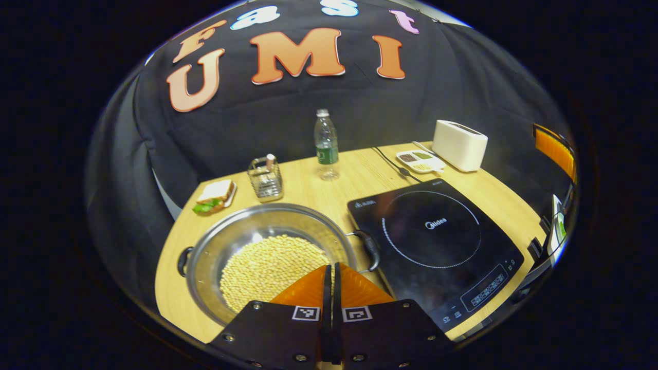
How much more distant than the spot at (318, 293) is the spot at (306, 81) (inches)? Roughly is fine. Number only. 15
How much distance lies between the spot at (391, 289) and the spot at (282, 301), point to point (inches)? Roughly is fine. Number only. 6
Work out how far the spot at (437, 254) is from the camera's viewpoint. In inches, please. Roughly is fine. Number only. 7
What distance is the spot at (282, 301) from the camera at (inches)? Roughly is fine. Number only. 3
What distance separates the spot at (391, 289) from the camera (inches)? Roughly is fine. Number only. 6
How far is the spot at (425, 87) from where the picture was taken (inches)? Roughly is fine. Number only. 21
